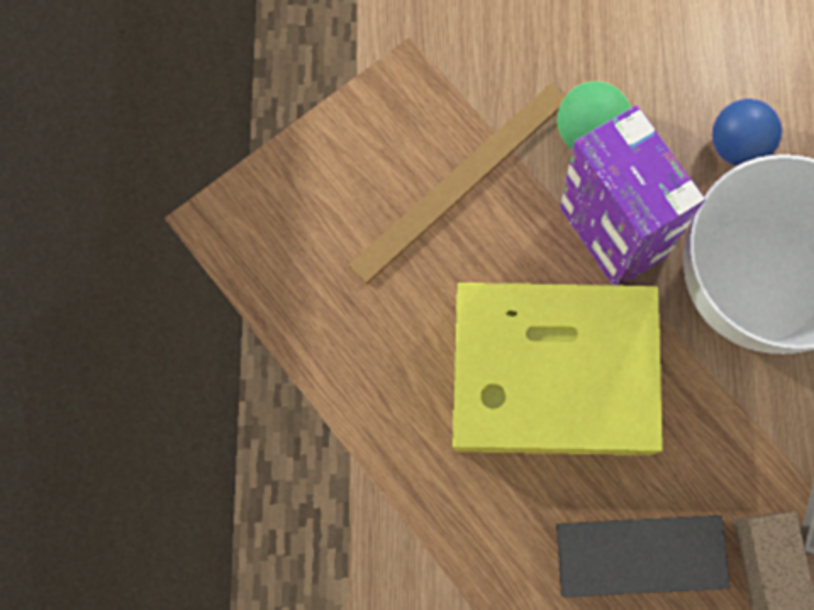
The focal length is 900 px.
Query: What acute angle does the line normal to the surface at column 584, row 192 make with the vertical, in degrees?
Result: 90°
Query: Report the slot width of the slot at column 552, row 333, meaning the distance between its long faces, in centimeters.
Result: 1.3 cm
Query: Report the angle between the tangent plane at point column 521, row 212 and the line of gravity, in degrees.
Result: 90°
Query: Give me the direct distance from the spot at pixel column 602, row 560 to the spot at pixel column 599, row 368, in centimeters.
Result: 15.5 cm
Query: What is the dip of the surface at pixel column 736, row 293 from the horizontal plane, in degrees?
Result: 0°
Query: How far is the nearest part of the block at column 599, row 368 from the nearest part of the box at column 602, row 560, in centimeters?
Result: 5.2 cm
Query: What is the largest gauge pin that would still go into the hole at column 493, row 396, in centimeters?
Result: 2.1 cm
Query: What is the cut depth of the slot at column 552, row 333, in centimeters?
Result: 0.9 cm
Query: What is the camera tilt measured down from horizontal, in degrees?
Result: 76°
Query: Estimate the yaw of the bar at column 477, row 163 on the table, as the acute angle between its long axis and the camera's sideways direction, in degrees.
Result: 43°
